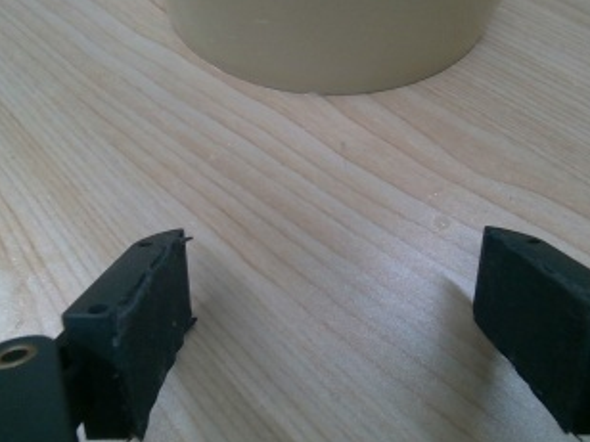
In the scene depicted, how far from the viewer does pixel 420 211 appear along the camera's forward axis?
0.391 ft

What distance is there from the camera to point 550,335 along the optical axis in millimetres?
68

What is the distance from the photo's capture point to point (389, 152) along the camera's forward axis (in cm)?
13.0

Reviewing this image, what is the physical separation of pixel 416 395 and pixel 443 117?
8.8 centimetres

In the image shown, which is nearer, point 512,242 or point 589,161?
point 512,242

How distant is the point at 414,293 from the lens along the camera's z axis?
0.11 m

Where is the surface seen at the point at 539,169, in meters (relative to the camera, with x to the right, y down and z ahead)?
(0.075, -0.016, 0.126)

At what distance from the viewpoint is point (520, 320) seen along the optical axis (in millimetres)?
75

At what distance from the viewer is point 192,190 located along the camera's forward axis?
0.12 metres

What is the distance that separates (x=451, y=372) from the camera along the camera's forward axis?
0.319ft

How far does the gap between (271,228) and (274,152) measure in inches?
1.07

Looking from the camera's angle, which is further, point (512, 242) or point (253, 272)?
point (253, 272)

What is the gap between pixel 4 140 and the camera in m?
0.13

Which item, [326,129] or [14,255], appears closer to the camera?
[14,255]

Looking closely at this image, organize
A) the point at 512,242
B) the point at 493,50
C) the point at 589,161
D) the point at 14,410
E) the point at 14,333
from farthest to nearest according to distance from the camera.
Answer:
the point at 493,50 > the point at 589,161 > the point at 14,333 > the point at 512,242 > the point at 14,410

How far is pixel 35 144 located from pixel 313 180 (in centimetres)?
9.0

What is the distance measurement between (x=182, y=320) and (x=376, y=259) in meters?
0.05

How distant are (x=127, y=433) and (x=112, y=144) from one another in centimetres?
9.6

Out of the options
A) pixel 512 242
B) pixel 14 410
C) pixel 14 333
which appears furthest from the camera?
pixel 14 333

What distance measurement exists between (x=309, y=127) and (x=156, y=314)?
3.32 inches

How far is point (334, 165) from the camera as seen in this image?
0.418 ft

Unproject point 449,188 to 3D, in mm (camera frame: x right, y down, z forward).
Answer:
(46, -10, 123)

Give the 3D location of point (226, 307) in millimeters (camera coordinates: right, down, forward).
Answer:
(-17, 22, 106)
